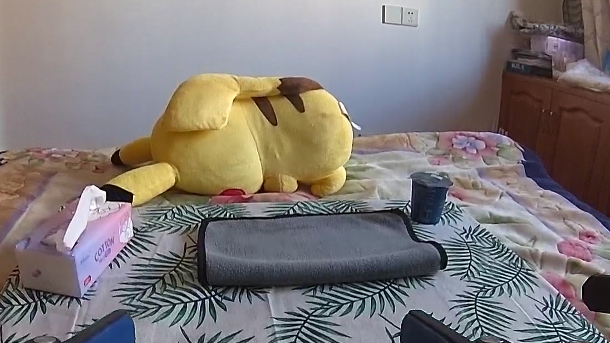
Q: If the yellow plush toy were pulled directly toward the dark cup, would it move to the left or right in the image?
A: Right.
Q: Suppose a toss meant for the dark cup hit the yellow plush toy instead. Did it go wide to the left or right of the target, as seen by the camera?
A: Left.
Q: If you scatter-plot the objects' pixel coordinates on matplotlib's default y-up axes without inverting them, which of the yellow plush toy or the dark cup is plotted higher?
A: The dark cup.
